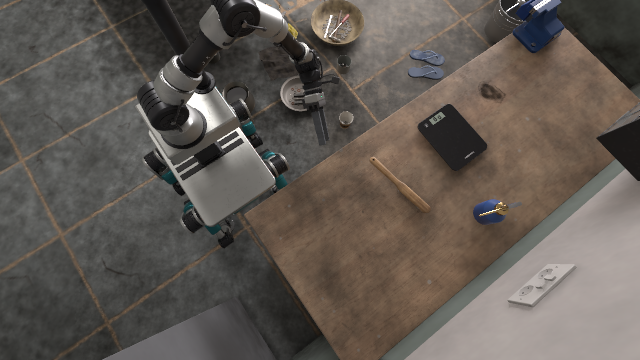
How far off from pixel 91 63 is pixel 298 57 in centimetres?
194.2

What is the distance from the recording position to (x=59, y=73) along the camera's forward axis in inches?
84.33

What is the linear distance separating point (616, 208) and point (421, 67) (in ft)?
5.408

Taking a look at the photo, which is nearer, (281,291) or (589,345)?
(589,345)

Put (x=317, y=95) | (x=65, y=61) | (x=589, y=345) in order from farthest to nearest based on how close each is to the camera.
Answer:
(x=65, y=61) > (x=317, y=95) > (x=589, y=345)

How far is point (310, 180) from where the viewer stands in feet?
3.636

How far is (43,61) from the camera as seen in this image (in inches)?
85.05

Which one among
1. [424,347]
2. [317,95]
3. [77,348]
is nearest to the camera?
[424,347]

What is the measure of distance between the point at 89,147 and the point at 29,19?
1.120 m

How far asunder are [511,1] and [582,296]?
2.360m

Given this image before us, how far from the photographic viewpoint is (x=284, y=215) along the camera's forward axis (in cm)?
107.4

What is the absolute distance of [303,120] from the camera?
212.1 cm

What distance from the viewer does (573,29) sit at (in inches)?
94.17

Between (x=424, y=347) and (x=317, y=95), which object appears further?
(x=317, y=95)

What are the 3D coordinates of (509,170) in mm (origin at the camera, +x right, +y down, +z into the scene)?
(686, -34, 1145)

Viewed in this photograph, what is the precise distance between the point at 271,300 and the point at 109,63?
1929mm

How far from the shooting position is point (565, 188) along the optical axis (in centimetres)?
113.6

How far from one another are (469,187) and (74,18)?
9.201ft

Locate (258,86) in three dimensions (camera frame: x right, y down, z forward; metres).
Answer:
(-0.422, -0.642, 2.172)

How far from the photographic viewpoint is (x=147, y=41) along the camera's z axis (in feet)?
7.315

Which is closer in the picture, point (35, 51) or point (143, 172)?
point (143, 172)

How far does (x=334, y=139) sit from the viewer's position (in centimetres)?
209.4

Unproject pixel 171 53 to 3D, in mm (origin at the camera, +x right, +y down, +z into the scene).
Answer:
(-1038, -884, 2213)
